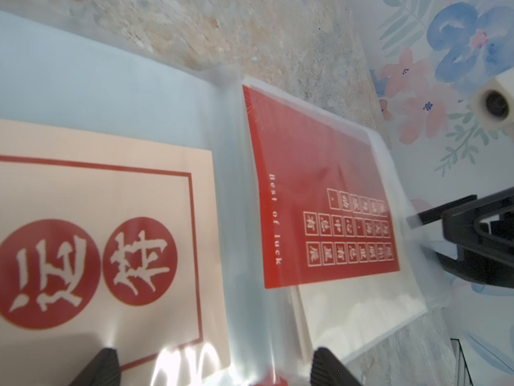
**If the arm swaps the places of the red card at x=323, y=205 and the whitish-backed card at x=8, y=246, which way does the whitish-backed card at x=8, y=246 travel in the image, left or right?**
right

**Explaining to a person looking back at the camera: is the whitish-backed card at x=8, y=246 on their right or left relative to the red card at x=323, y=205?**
right

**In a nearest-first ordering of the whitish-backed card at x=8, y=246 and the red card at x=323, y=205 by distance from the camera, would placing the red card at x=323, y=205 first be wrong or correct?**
wrong

